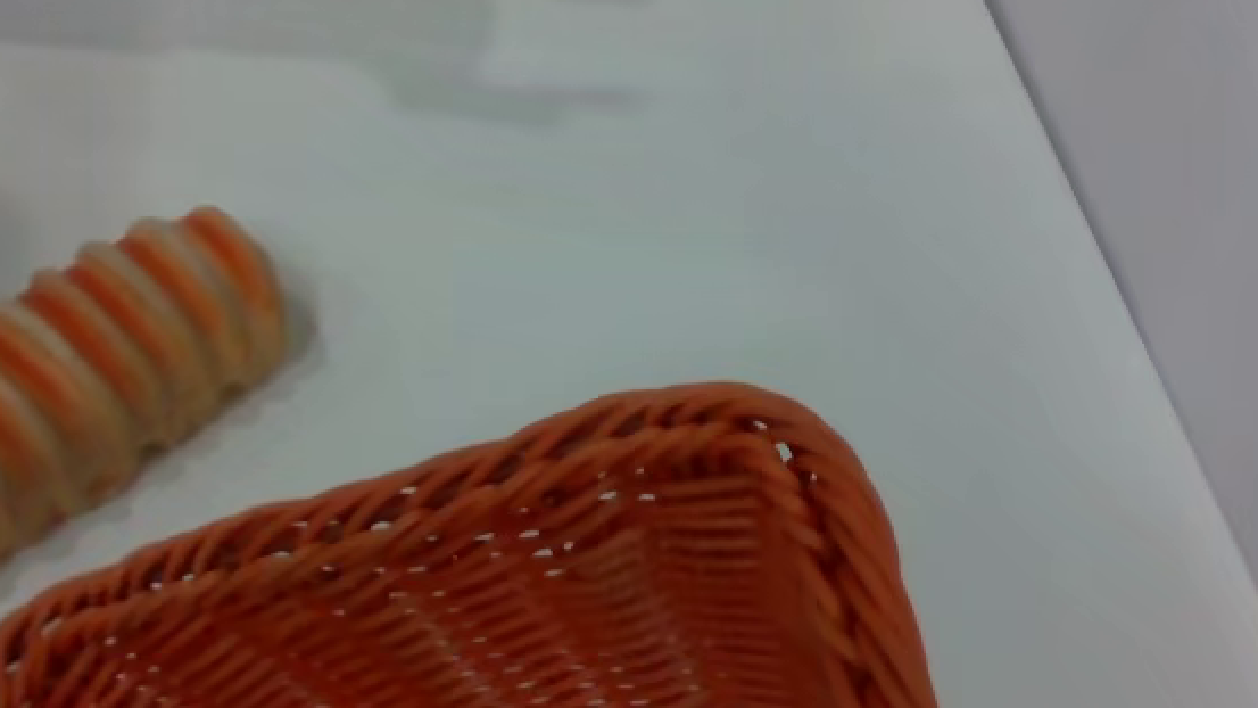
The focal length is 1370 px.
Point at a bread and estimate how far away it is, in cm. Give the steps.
Pixel: (19, 420)
Edges: (4, 304), (118, 488)
Apparent size = √((118 − 4)² + (488 − 304)²) = 216 px
Physical size ≈ 5.9 cm
Depth = focal length × physical size ÷ apparent size = 1370 × 5.9 ÷ 216 = 37.4 cm
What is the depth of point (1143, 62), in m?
0.502
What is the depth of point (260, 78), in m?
0.505
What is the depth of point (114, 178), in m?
0.472
